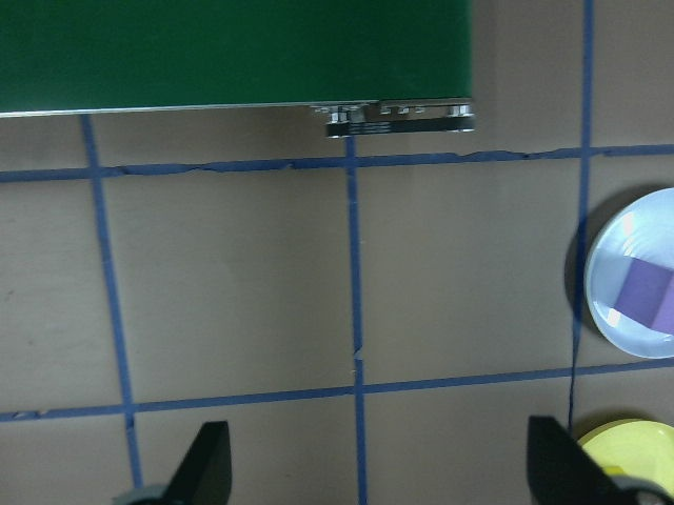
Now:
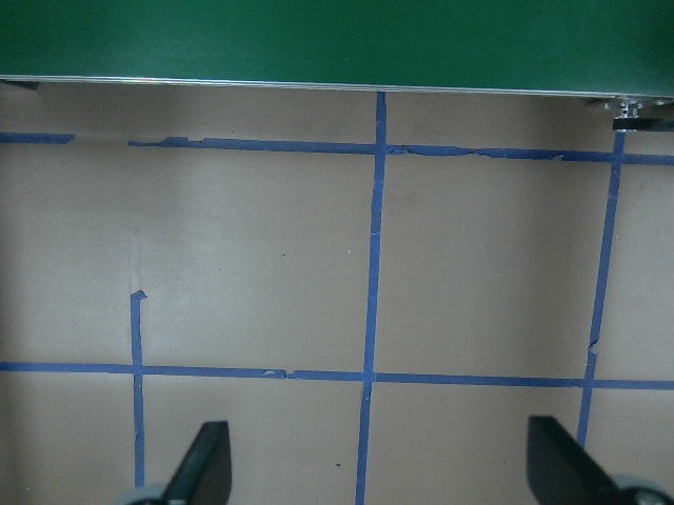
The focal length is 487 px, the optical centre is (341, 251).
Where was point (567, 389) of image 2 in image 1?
[338, 398]
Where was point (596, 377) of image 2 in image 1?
[366, 382]
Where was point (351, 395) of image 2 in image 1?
[114, 429]
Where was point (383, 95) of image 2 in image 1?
[87, 118]
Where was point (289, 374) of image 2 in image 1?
[42, 414]
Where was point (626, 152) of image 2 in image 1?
[358, 155]
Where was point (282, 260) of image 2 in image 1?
[11, 299]
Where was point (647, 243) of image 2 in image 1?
[396, 245]
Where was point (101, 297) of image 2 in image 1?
out of view
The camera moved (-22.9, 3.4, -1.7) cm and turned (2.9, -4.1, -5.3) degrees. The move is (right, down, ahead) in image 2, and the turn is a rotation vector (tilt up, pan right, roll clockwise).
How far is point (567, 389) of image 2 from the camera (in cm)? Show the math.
Same point in image 1: (338, 398)
Lens distortion: small
Corrected for the turn = (338, 398) rotated by (-2.9, 4.1, 5.3) degrees = (358, 426)
Parallax in x = 358 - 567 = -209 px
Pixels from centre = 358 - 341 = 17 px
Depth = (focal length · move right - pixels from centre · move ahead) / parallax = (487 · (-22.9) - 17 · (-1.7)) / (-209) = (-11152.3 - (-28.9)) / (-209) = -11123.4 / (-209) = 53.2 cm
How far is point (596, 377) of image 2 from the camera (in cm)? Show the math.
Same point in image 1: (366, 382)
Lens distortion: small
Corrected for the turn = (366, 382) rotated by (-2.9, 4.1, 5.3) degrees = (388, 413)
Parallax in x = 388 - 596 = -208 px
Pixels from centre = 388 - 341 = 47 px
Depth = (focal length · move right - pixels from centre · move ahead) / parallax = (487 · (-22.9) - 47 · (-1.7)) / (-208) = (-11152.3 - (-79.9)) / (-208) = -11072.4 / (-208) = 53.2 cm
